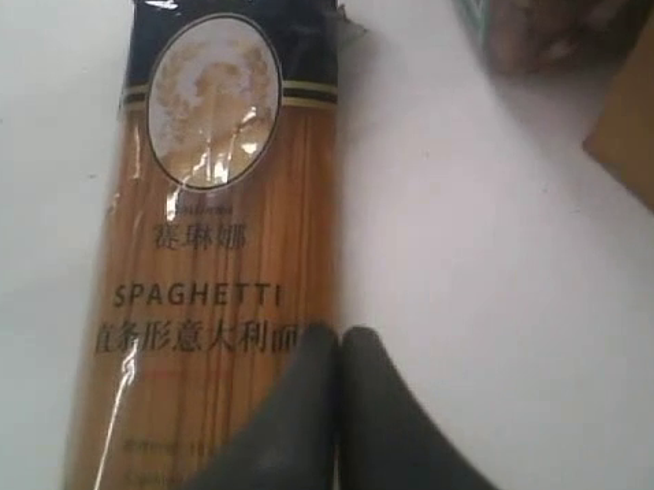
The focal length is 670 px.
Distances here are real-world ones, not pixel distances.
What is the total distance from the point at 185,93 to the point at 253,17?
0.04 meters

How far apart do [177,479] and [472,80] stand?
0.596 feet

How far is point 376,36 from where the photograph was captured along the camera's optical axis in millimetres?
281

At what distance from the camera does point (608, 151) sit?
238 millimetres

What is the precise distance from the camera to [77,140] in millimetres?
289

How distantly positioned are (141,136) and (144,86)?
21 mm

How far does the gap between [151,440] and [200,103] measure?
0.12m

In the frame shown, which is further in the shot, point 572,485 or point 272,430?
point 572,485

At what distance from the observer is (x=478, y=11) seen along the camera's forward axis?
0.802 feet

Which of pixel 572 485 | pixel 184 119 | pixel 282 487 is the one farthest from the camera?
pixel 184 119

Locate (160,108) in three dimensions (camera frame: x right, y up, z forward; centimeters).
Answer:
(-6.2, 5.1, 25.2)

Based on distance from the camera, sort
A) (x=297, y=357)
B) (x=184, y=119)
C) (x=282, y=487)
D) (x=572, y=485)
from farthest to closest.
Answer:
(x=184, y=119) → (x=572, y=485) → (x=297, y=357) → (x=282, y=487)

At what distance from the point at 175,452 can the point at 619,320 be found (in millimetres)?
153

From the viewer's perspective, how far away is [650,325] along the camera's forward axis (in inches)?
9.11

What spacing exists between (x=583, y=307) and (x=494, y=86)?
92mm

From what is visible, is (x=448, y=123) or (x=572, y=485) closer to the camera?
(x=572, y=485)

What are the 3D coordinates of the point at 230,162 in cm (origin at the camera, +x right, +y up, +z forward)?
(-3.5, 3.0, 24.3)

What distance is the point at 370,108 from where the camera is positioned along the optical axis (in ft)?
0.89

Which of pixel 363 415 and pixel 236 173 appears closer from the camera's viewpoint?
pixel 363 415

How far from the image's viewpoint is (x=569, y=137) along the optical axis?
25.5 cm

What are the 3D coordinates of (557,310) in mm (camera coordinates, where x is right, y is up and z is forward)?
(81, -23, 238)

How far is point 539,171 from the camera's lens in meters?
0.25

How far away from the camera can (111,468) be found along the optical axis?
0.22 meters
